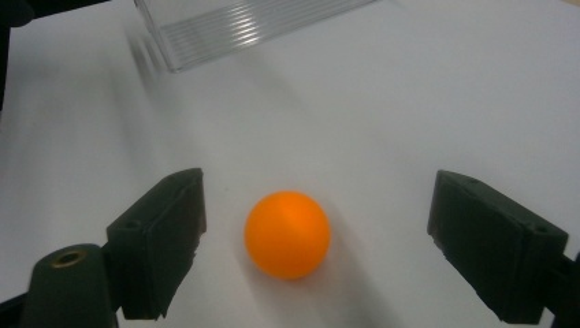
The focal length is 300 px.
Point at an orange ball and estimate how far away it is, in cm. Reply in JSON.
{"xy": [286, 234], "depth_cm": 12.6}
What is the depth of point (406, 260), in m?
0.152
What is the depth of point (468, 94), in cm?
22.1
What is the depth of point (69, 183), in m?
0.200
